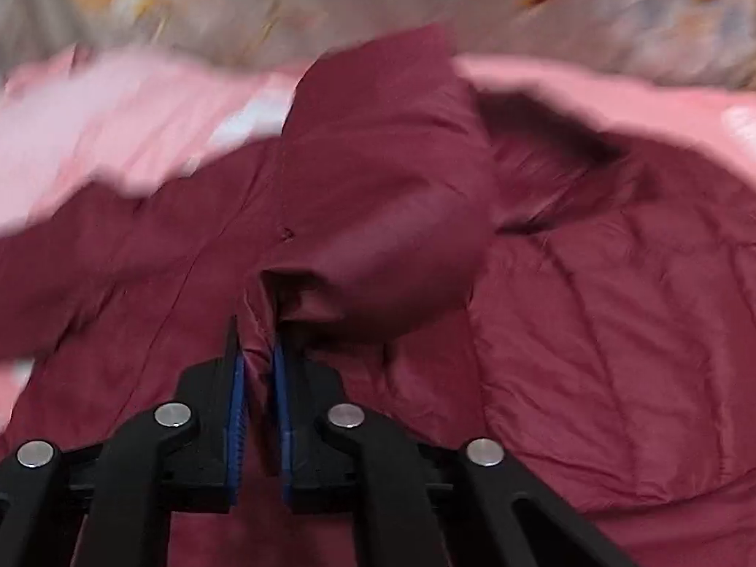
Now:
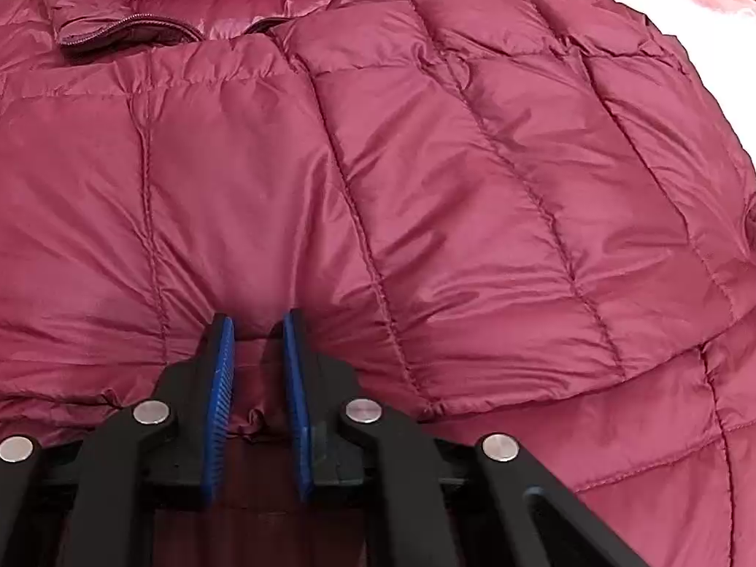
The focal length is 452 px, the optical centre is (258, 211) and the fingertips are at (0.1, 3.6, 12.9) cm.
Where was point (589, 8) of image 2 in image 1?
[733, 209]
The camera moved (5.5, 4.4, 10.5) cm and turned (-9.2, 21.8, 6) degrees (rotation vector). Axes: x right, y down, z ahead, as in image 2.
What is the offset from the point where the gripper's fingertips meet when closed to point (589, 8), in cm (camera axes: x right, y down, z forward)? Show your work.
Match in image 1: (733, 209)
Lens distortion: too large to triangulate
Estimated depth ≈ 17.1 cm
Right of the camera ≈ 17.5 cm
Down from the camera ≈ -10.7 cm
Offset = (right, down, depth) - fingertips = (17.5, -10.7, 17.1) - (0.1, 3.6, 12.9) = (17.4, -14.3, 4.2) cm
Between the fingers? no
